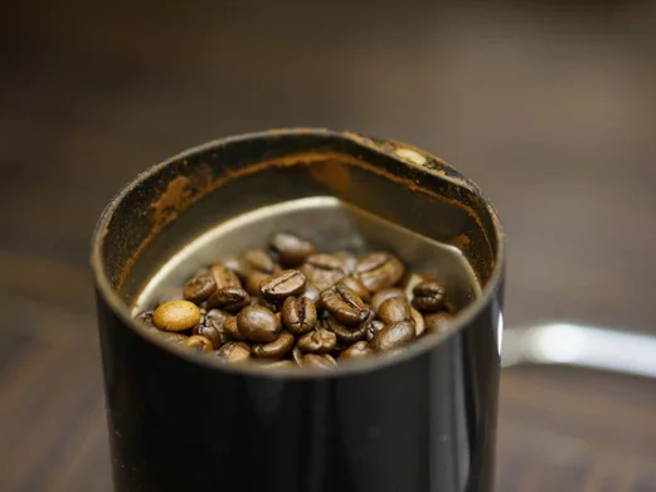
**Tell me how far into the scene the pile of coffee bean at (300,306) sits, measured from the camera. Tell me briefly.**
Roughly 31.3 cm.

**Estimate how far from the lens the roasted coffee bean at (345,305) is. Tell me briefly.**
The roasted coffee bean at (345,305) sits about 31.3 cm away.

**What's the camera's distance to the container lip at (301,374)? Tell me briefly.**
It's 26.1 cm away.

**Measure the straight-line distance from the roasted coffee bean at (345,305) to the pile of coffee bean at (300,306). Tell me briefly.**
About 1.0 cm.

